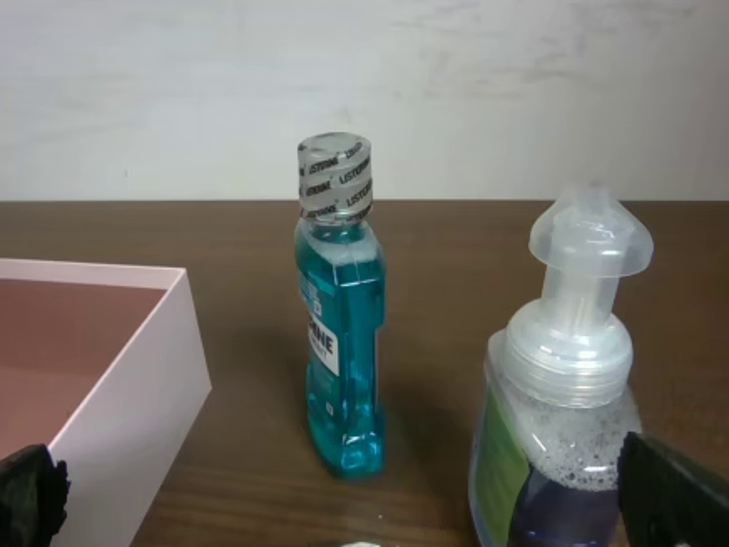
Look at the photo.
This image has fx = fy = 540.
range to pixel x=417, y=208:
60.7 centimetres
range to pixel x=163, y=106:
58.7 centimetres
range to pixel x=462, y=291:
45.7 centimetres
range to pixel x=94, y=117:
59.9 centimetres
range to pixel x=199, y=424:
32.7 centimetres
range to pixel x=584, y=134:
58.1 centimetres
